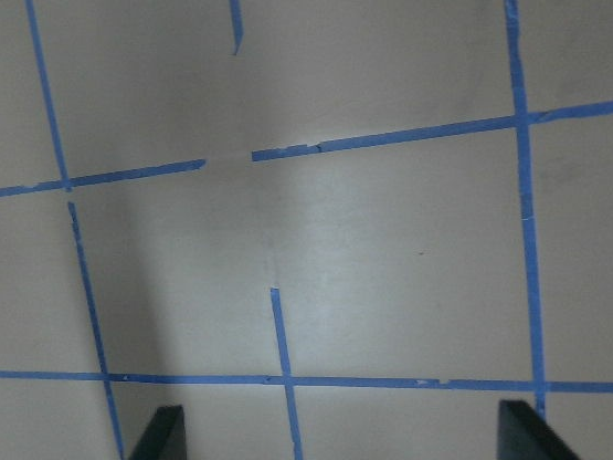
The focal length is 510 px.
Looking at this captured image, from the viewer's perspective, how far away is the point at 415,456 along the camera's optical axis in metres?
0.525

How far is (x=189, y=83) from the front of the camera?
0.516 meters

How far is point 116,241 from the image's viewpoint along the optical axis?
0.582 meters

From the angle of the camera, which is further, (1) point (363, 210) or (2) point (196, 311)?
(2) point (196, 311)

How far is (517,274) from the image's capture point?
0.460 m

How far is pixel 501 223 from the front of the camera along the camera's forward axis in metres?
0.456

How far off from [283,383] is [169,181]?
0.813 feet

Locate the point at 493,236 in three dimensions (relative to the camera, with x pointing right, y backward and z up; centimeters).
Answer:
(16.6, -46.0, -0.5)

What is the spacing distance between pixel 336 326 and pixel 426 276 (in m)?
0.105

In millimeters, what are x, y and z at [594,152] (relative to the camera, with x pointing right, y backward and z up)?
(236, -423, 64)

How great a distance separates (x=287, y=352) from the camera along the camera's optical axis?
0.543 m

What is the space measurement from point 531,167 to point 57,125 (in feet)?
1.626

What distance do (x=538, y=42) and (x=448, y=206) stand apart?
0.496ft

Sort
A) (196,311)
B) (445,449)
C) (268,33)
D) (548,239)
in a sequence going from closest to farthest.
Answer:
(548,239) < (268,33) < (445,449) < (196,311)

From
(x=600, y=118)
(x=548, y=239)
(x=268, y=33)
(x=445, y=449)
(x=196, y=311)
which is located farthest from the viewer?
(x=196, y=311)

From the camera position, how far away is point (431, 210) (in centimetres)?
47.1

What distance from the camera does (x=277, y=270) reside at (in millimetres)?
528

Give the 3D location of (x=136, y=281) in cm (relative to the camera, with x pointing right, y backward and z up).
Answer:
(-19.5, -58.4, -5.9)

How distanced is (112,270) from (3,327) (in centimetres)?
20.1

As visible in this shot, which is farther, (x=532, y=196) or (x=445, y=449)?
(x=445, y=449)

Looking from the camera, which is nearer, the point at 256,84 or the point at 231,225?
the point at 256,84

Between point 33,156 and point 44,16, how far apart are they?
0.512ft

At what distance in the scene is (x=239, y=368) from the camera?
56.5 cm
